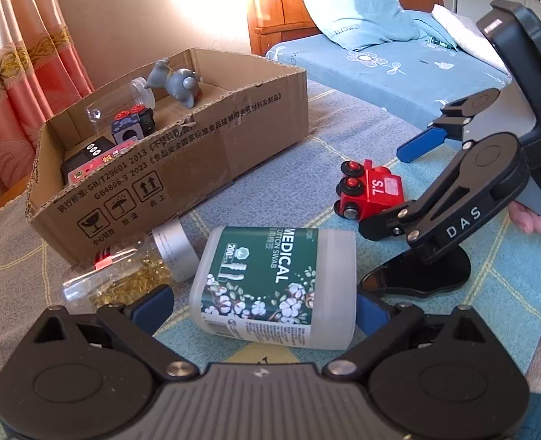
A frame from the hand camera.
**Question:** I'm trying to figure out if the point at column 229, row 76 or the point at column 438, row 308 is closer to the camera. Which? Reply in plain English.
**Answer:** Comparing the point at column 229, row 76 with the point at column 438, row 308, the nearer to the camera is the point at column 438, row 308.

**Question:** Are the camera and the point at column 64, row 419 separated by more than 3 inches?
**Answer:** No.

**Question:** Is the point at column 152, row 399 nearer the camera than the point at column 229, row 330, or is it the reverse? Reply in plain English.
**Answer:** Between the point at column 229, row 330 and the point at column 152, row 399, the nearer to the camera turns out to be the point at column 152, row 399.

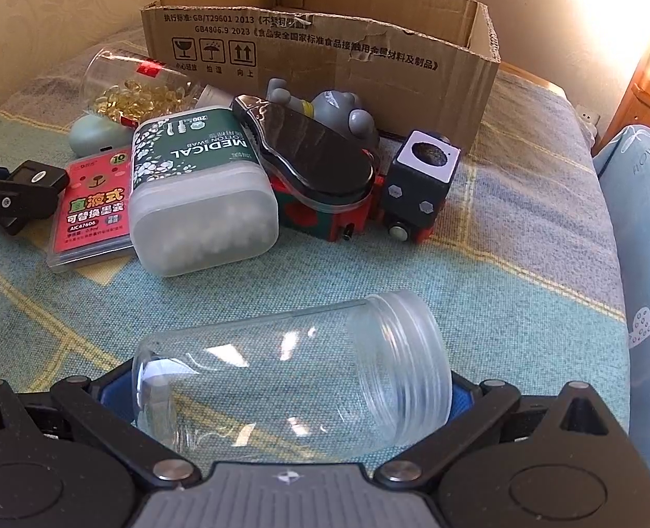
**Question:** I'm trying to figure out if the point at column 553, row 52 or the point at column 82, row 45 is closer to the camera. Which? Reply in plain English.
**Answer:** Comparing the point at column 553, row 52 with the point at column 82, row 45, the nearer to the camera is the point at column 82, row 45.

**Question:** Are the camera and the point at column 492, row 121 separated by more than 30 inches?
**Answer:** No.

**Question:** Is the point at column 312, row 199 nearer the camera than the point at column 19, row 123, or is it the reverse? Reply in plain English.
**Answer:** Between the point at column 19, row 123 and the point at column 312, row 199, the nearer to the camera turns out to be the point at column 312, row 199.

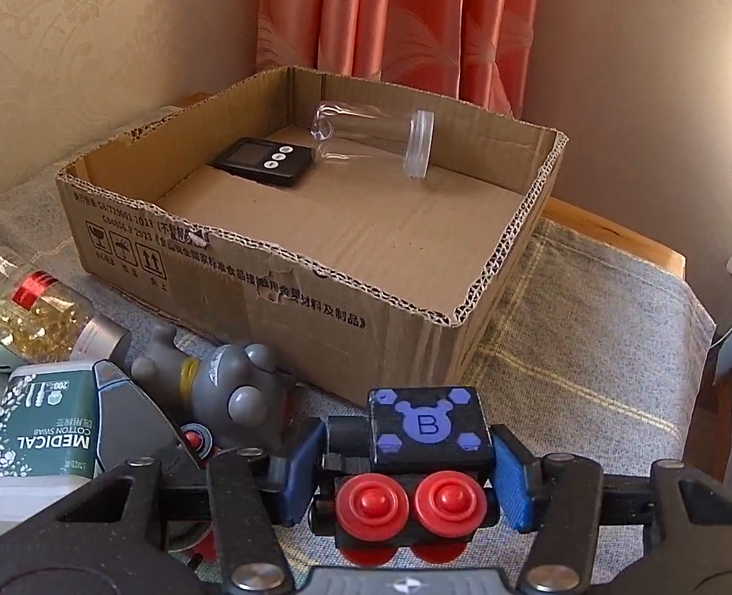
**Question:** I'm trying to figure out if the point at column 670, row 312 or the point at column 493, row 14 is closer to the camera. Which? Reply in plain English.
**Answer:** Comparing the point at column 670, row 312 with the point at column 493, row 14, the nearer to the camera is the point at column 670, row 312.

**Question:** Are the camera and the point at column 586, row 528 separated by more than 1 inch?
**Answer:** Yes.

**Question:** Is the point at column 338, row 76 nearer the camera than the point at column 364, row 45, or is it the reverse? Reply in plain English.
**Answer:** Between the point at column 364, row 45 and the point at column 338, row 76, the nearer to the camera turns out to be the point at column 338, row 76.

